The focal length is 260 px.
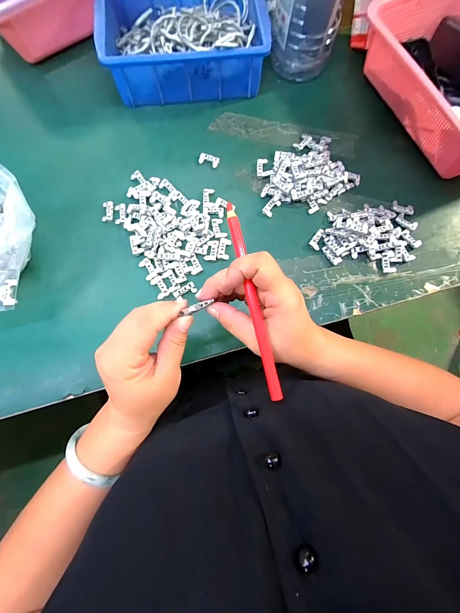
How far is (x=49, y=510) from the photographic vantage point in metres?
0.21

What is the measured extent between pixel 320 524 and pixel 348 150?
1.547 feet

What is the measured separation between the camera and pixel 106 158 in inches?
15.59

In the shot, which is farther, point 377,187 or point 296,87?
point 296,87

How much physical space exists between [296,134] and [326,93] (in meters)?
0.11

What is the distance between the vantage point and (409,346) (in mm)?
1090

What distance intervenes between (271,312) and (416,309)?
1.12m

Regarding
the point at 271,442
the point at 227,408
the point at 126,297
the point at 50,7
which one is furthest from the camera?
the point at 50,7

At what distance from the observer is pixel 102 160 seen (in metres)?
0.40

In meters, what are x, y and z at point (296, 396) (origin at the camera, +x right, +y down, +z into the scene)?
(0.055, 0.075, 0.216)

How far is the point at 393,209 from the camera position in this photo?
1.254 feet

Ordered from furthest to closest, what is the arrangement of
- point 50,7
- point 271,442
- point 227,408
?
point 50,7
point 227,408
point 271,442

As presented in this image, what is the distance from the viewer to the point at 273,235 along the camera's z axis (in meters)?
0.37

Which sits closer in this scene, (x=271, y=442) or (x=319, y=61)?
(x=271, y=442)

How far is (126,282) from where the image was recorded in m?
0.35

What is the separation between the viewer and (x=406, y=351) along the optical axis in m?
1.09

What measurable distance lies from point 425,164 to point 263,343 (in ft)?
1.37

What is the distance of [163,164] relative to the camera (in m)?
0.40

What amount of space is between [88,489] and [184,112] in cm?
51.4

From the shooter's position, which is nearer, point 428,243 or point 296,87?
point 428,243

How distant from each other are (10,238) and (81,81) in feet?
1.11

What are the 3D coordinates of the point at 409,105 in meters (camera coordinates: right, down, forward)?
(0.264, -0.295, 0.382)

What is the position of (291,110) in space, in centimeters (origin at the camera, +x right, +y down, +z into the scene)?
(10.2, -32.7, 43.2)
